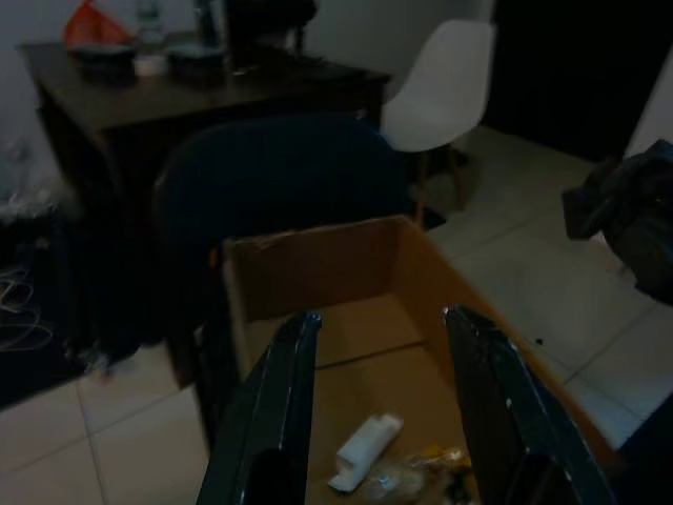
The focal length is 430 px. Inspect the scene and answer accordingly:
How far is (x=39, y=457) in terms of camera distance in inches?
37.46

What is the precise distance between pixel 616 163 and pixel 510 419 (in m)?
0.30

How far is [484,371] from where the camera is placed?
83mm

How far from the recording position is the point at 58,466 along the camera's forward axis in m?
0.94

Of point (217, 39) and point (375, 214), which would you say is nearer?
point (375, 214)

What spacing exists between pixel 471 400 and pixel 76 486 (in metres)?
1.10

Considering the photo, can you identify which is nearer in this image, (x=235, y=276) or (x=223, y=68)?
(x=235, y=276)

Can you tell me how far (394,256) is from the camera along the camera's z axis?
0.76 metres

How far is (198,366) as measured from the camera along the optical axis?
663 mm

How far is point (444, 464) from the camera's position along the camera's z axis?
0.52 m

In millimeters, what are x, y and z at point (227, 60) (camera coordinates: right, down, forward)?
(-290, -496, 1111)

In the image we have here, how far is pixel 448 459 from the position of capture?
51.9cm

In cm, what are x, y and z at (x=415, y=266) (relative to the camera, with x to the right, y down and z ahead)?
(12.4, 2.4, 70.3)

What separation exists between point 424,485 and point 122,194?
0.69 m

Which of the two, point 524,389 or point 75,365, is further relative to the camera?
point 75,365

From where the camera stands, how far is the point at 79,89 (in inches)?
35.65

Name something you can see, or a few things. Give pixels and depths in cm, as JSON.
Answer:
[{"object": "yellowish crinkly wrapper", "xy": [426, 468], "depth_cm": 51.9}]
